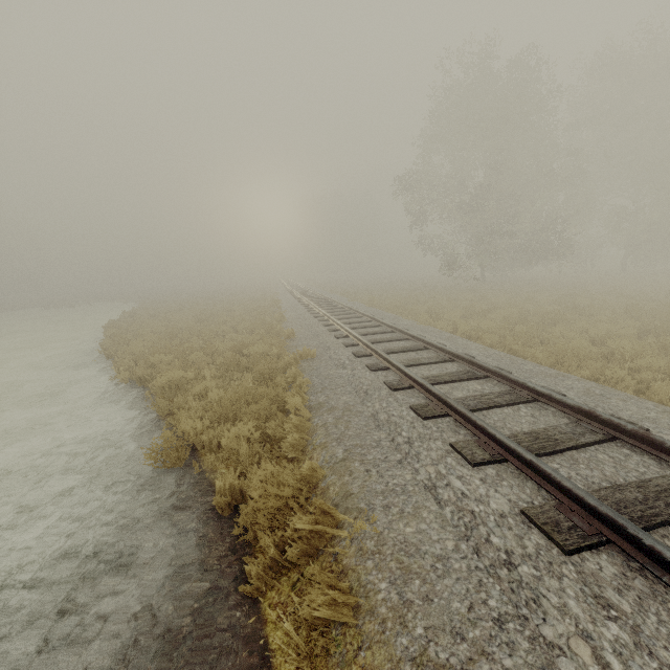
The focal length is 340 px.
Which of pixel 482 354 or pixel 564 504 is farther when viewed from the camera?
pixel 482 354

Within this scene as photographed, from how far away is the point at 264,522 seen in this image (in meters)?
3.48

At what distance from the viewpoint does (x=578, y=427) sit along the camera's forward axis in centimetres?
439

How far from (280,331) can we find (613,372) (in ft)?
34.5

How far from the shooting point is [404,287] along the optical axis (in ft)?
104

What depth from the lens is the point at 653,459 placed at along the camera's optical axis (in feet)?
12.3

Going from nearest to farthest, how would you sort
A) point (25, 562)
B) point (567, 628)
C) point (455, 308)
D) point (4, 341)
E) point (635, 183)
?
point (567, 628) → point (25, 562) → point (455, 308) → point (4, 341) → point (635, 183)

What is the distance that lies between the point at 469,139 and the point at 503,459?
27494 millimetres

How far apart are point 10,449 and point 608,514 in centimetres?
972

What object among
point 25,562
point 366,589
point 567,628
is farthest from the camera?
point 25,562

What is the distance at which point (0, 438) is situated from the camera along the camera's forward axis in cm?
739

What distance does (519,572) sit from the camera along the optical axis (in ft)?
8.48

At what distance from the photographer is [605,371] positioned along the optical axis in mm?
7426

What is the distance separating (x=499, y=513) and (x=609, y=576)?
825 millimetres

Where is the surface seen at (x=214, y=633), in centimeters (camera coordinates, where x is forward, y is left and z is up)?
(292, 106, -261)

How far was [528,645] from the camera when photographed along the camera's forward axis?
85.7 inches

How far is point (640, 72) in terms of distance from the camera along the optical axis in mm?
24359

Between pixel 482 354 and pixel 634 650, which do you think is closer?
pixel 634 650

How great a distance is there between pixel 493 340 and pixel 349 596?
943 centimetres

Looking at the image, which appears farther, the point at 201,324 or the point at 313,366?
the point at 201,324

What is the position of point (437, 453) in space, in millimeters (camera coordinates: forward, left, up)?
(4133, -1259, -1466)
